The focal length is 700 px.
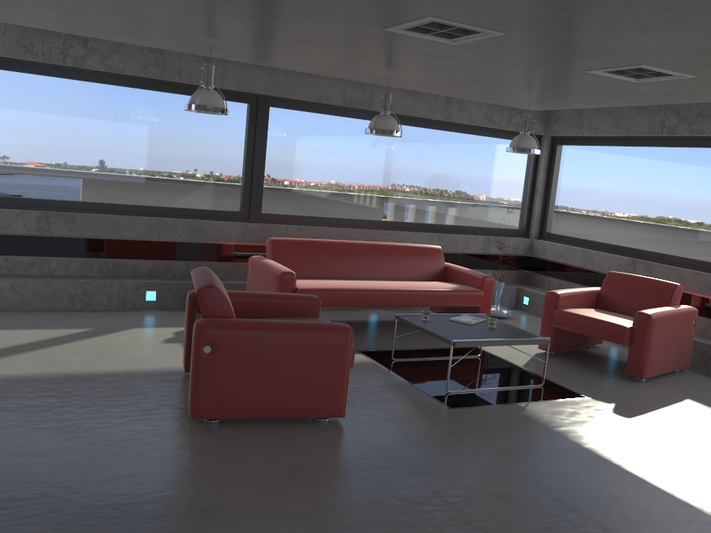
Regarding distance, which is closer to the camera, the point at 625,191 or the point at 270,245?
the point at 270,245

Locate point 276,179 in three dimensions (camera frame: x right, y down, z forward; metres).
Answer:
(-0.95, -1.06, 8.41)

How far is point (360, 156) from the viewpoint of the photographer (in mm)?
8842

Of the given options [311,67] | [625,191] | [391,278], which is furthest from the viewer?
[625,191]

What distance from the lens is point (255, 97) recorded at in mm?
8084

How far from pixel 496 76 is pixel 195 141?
3573 millimetres

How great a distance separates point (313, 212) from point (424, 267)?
156 centimetres

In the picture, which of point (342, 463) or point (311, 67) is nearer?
point (342, 463)

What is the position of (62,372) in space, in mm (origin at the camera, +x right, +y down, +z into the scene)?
(-2182, 791, 5223)

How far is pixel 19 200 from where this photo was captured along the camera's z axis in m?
7.21

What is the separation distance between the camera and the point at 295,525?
3330mm

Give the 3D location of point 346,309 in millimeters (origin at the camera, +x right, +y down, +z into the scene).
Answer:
(-105, 527, 8577)

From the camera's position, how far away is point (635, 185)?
866 cm

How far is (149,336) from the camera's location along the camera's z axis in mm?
6457

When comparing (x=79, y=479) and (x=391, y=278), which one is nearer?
(x=79, y=479)

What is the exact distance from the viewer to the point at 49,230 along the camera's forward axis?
7.29 meters

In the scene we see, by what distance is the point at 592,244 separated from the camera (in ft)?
30.2

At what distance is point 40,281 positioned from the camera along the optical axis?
7.03 meters

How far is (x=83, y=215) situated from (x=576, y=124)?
6.33 metres

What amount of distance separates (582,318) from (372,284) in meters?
2.16

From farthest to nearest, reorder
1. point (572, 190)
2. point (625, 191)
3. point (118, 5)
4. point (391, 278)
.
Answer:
1. point (572, 190)
2. point (625, 191)
3. point (391, 278)
4. point (118, 5)

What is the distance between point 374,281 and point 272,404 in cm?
328

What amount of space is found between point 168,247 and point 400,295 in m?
2.68
